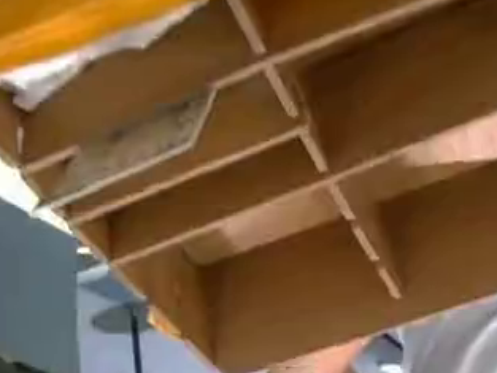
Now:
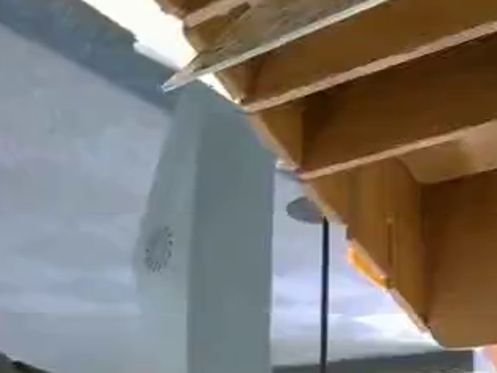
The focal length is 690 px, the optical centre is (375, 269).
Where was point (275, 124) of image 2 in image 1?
[89, 230]
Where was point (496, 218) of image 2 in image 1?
[255, 282]
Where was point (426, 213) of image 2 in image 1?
[204, 286]
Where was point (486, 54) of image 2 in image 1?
[223, 176]
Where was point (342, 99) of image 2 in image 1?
[133, 211]
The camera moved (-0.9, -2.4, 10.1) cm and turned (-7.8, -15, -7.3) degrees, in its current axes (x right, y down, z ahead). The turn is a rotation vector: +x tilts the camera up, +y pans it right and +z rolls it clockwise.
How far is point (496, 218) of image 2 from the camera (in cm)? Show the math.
Match in image 1: (255, 282)
Lens distortion: small
With the camera's turn undone = (255, 282) rotated by (7.8, 15, 7.3) degrees = (442, 184)
Parallax in x = 442 - 496 = -54 px
Pixels from centre = 442 - 375 = 67 px
Depth = (focal length · move right - pixels from centre · move ahead) / parallax = (690 · (-0.9) - 67 · 10.1) / (-54) = (-621 - 676.7) / (-54) = -1297.7 / (-54) = 24.0 cm
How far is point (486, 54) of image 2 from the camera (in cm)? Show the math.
Match in image 1: (223, 176)
Lens distortion: small
With the camera's turn undone = (223, 176) rotated by (7.8, 15, 7.3) degrees = (423, 73)
Parallax in x = 423 - 486 = -63 px
Pixels from centre = 423 - 375 = 48 px
Depth = (focal length · move right - pixels from centre · move ahead) / parallax = (690 · (-0.9) - 48 · 10.1) / (-63) = (-621 - 484.8) / (-63) = -1105.8 / (-63) = 17.6 cm
